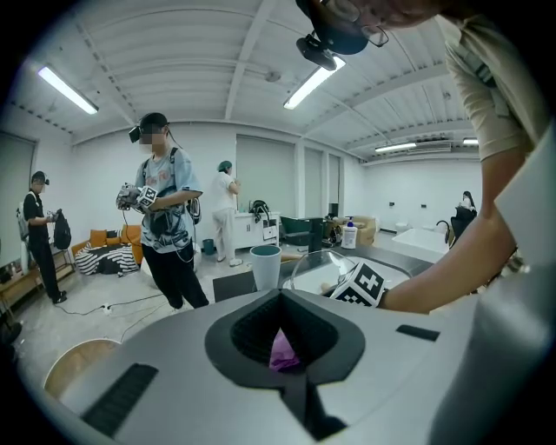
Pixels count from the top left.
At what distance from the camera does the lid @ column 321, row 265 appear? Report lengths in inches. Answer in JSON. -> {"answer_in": 18.9}
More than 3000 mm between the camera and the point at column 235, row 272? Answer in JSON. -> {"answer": false}
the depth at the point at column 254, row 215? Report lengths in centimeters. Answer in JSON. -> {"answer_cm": 232.1}
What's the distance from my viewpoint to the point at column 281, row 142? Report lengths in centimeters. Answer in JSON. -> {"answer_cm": 303.6}
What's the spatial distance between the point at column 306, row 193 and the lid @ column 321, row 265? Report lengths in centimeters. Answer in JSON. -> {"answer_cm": 332.0}
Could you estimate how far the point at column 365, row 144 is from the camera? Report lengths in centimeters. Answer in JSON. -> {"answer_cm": 298.7}
